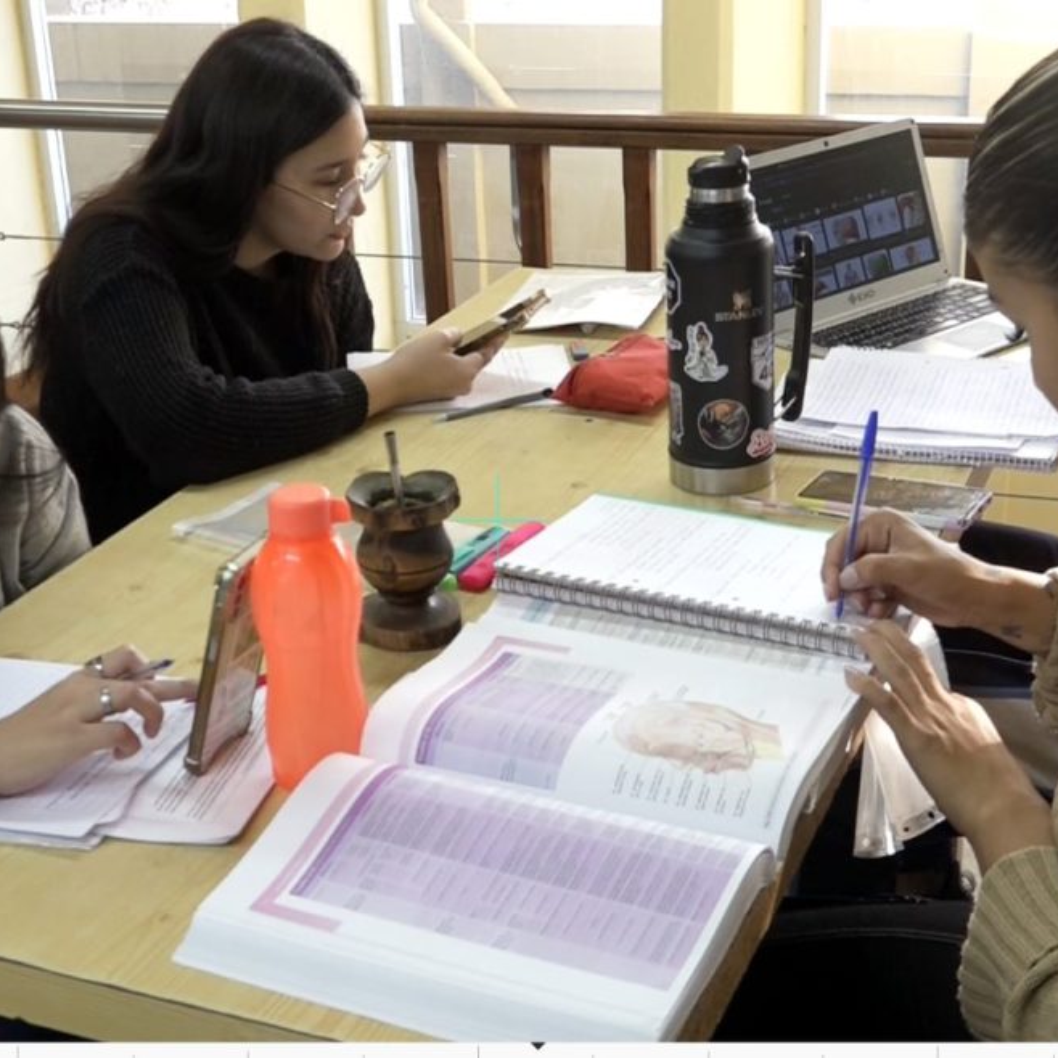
the open textbook near (542, 828) camera depth:
1.6 m
depth order the stainless steel thermos near (719, 335) vs the orange water bottle near (307, 631) - farther:
The stainless steel thermos
distance camera to point (648, 417):
2.3 m
measured depth of point (606, 653):
1.8 m
